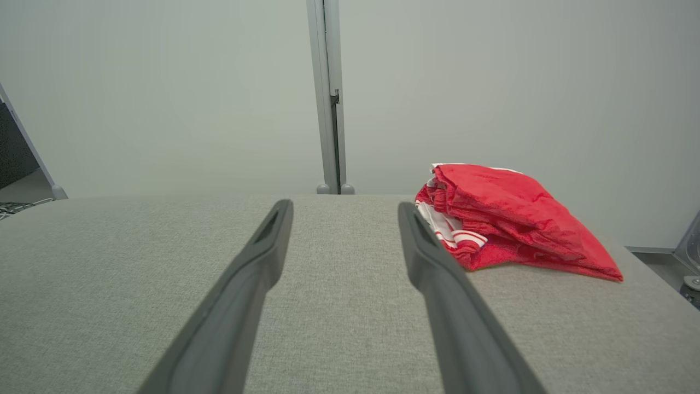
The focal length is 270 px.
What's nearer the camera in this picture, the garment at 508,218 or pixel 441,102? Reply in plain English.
The garment at 508,218 is nearer.
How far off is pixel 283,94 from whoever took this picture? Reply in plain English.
Estimated at 66.8 cm.
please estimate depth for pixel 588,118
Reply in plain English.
Somewhere near 61.6 cm.
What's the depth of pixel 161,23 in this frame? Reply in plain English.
It's about 61.7 cm away.
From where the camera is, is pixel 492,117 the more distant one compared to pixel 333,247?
yep
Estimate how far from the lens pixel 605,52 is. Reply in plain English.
54.9 cm.
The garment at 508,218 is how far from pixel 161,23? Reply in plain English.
It comes to 82.3 cm.
